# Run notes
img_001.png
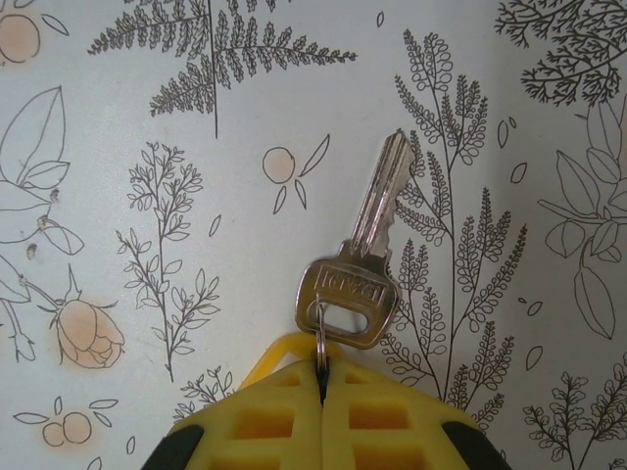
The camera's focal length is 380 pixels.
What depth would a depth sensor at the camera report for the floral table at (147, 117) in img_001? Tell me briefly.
The camera is 90mm from the floral table at (147, 117) in img_001.

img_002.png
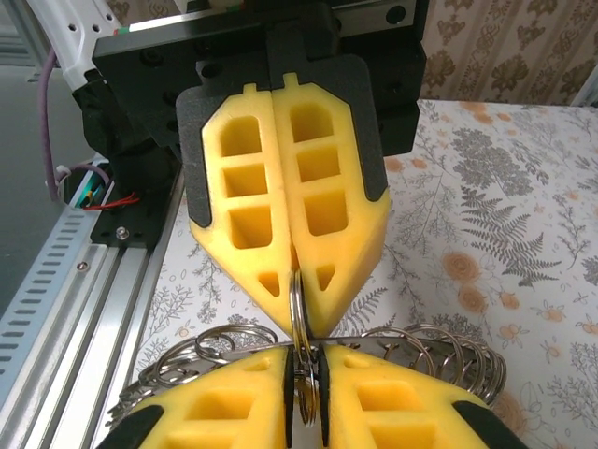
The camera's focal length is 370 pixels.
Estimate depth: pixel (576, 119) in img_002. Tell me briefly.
I'd say 621mm.

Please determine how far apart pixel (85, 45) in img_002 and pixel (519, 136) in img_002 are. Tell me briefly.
Estimated: 596mm.

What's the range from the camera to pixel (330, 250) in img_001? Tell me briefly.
It's roughly 95mm from the lens.

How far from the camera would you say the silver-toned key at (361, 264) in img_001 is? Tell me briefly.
95mm, roughly.

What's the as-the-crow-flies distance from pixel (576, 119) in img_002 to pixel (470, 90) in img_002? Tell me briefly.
187mm or so.

